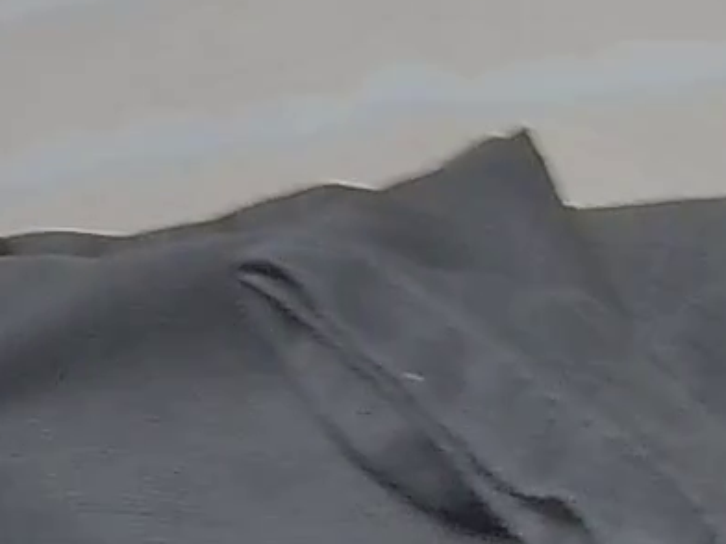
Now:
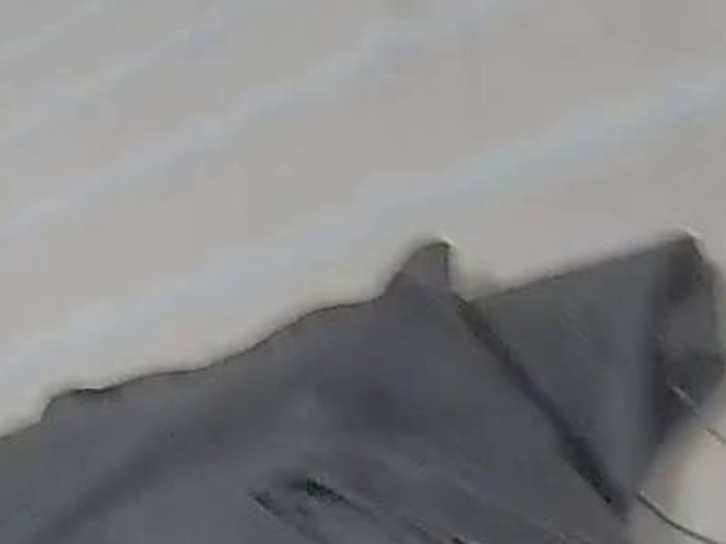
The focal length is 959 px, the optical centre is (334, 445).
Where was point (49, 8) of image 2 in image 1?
out of view
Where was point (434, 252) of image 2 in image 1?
[511, 148]
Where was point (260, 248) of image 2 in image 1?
[215, 114]
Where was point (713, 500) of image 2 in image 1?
out of view
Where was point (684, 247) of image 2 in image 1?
out of view
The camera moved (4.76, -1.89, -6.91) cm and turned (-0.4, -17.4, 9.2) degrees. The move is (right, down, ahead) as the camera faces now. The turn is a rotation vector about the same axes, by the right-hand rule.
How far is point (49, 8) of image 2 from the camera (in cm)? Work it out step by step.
In image 1: out of view, so can't triangulate
Estimated depth ≈ 49.2 cm
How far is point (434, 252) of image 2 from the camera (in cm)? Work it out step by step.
In image 1: (511, 148)
Lens distortion: too large to triangulate
Estimated depth ≈ 22.4 cm
